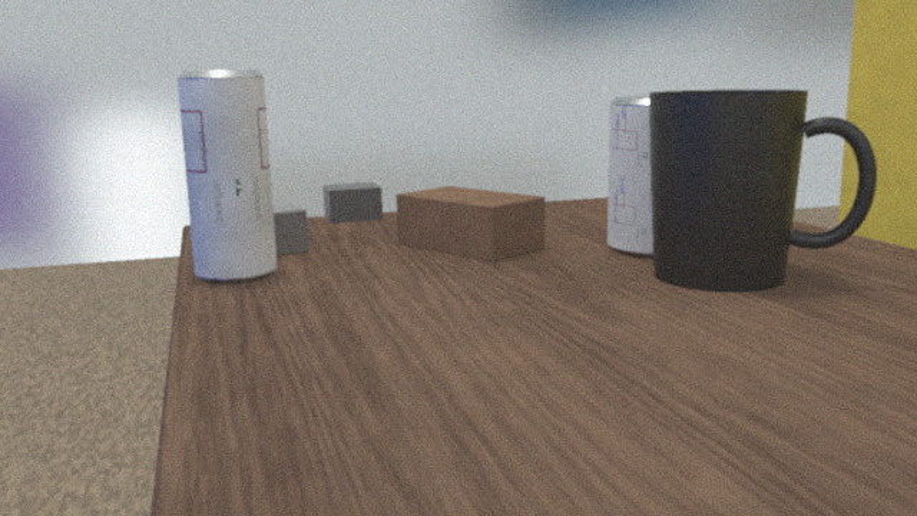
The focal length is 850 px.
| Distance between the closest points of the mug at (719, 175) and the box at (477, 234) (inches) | 3.8 inches |
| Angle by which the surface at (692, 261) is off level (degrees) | 86 degrees |
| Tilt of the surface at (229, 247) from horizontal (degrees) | 90 degrees |
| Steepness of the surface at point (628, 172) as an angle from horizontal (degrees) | 90 degrees |
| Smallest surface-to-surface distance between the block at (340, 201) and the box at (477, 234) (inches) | 3.7 inches |
